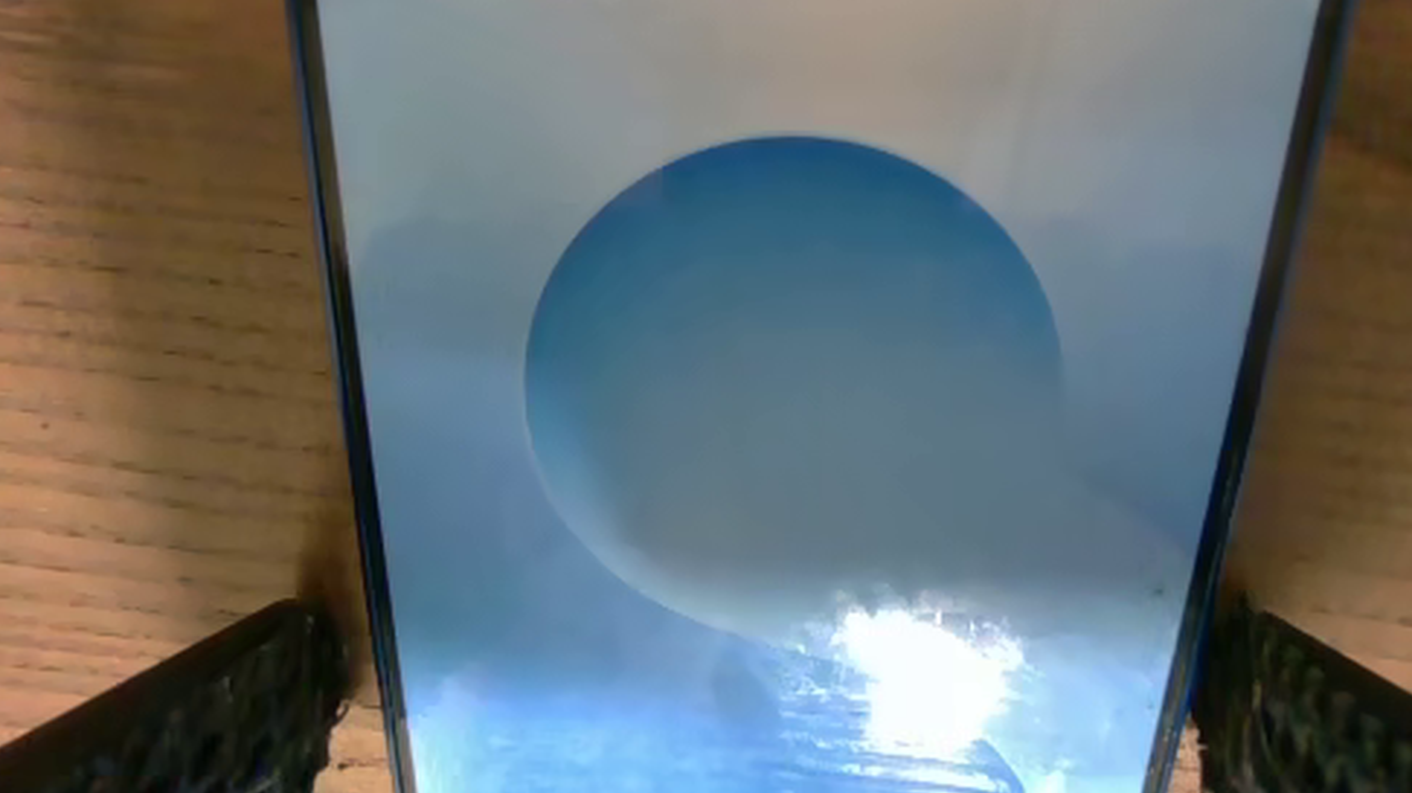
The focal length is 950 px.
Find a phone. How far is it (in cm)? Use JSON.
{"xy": [814, 88], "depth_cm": 7.5}
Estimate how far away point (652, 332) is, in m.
0.082
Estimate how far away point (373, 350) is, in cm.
8.4
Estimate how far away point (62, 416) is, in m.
0.088
